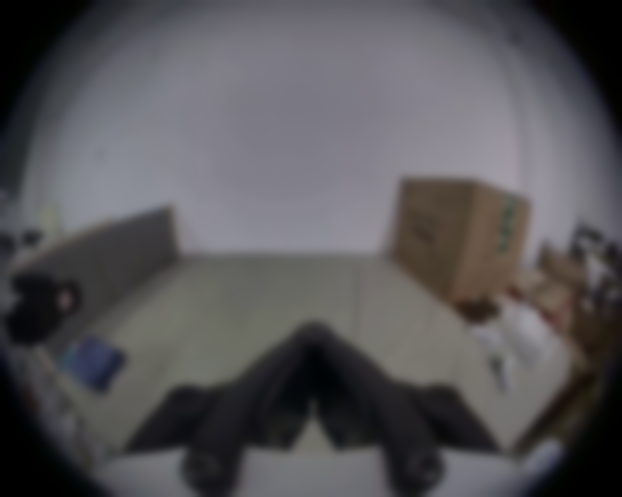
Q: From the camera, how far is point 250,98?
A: About 32.2 inches
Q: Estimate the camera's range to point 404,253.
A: About 39.4 inches
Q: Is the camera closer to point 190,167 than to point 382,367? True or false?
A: False
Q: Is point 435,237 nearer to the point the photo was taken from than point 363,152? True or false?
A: True
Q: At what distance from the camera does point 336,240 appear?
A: About 44.3 inches
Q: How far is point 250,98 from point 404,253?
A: About 51.7 inches
